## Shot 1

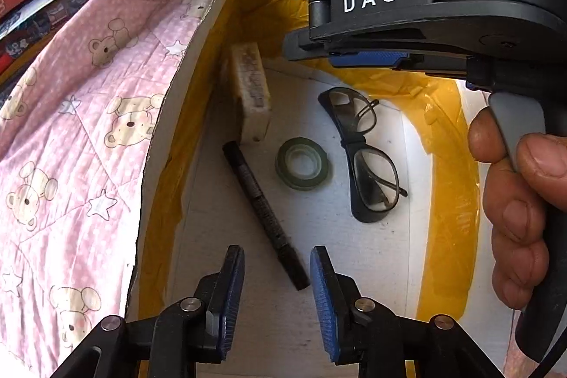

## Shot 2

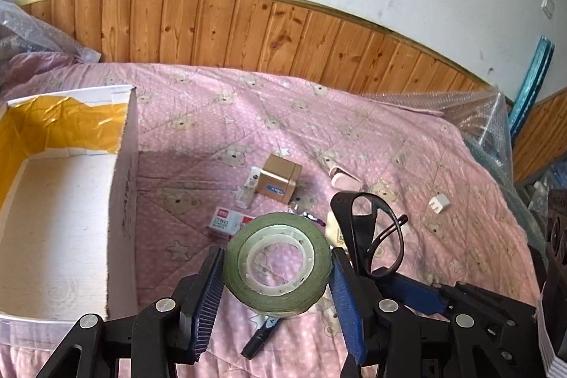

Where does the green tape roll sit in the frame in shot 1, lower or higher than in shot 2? higher
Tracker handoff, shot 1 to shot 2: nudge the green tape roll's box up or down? down
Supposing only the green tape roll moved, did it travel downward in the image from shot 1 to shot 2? yes
